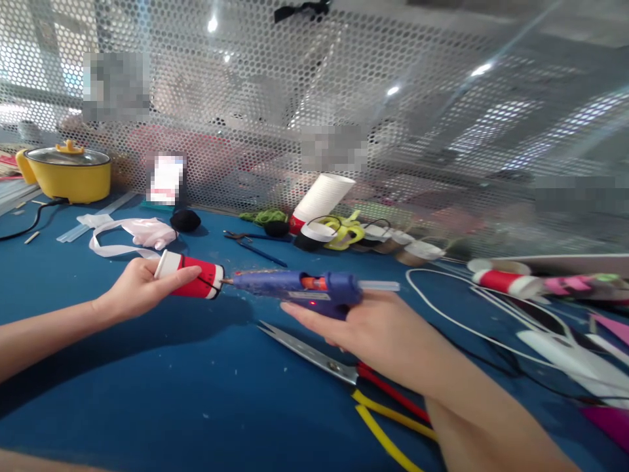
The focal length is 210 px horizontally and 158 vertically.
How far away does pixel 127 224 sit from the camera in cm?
26.1

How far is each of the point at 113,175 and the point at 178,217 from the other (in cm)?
31.4

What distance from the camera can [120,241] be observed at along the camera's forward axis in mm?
280

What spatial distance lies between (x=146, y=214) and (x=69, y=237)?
19.8cm

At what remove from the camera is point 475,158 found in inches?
79.36

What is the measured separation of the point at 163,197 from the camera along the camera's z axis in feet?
1.379

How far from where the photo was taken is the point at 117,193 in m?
0.413

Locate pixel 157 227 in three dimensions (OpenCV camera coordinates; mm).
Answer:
(-250, -19, 297)

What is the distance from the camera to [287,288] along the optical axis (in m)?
0.183

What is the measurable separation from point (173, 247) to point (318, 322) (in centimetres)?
30.0

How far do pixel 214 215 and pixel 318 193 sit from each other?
0.836 ft

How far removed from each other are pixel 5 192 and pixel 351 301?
2.201 feet

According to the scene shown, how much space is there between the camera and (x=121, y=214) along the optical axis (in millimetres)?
349

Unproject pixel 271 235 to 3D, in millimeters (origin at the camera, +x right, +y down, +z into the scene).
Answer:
(-94, 0, 548)

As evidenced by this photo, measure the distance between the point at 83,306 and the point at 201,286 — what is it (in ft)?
0.390

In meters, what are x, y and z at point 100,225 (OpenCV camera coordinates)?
(-0.382, -0.027, 0.274)

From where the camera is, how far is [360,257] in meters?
0.657

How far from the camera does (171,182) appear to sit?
1.386 ft
